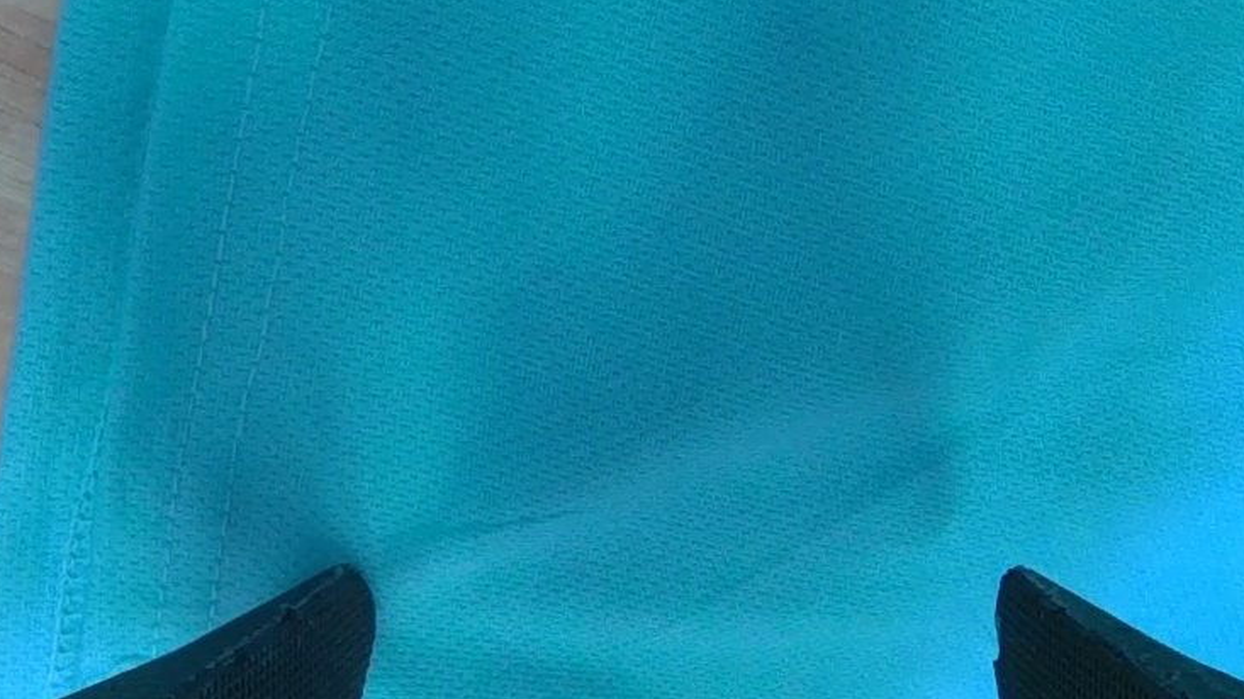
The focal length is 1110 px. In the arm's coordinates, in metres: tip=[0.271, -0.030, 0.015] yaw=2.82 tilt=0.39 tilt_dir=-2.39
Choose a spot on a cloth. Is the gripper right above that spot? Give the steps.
Cloth: at (745, 231)
Spot straight below the gripper: (663, 548)
Offset right in the picture ≈ 0.010 m
Offset up in the picture ≈ 0.048 m
Picture right, in the arm's axes = (cos(yaw), sin(yaw)) = (cos(2.82), sin(2.82)) = (-0.949, 0.316)
Picture up, in the arm's axes = (-sin(yaw), cos(yaw)) = (-0.316, -0.949)
Move = offset right × picture right + offset up × picture up = 0.010 × (-0.949, 0.316) + 0.048 × (-0.316, -0.949) = (-0.025, -0.042) m
Target = tip + move = (0.271, -0.030) + (-0.025, -0.042) = (0.246, -0.072) m
Length of the move = √((-0.025)² + (-0.042)²) = 0.049 m
Lined up (within 0.02 m)? 0.049 ≥ 0.02, so no
